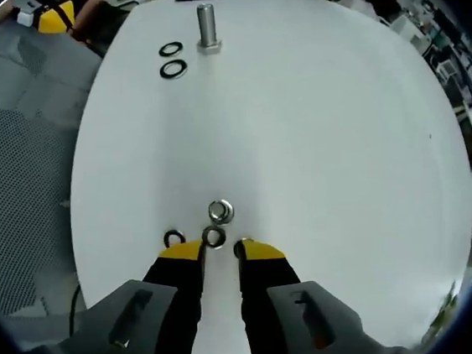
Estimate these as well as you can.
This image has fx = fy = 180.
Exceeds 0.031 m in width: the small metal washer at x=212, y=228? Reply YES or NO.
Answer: NO.
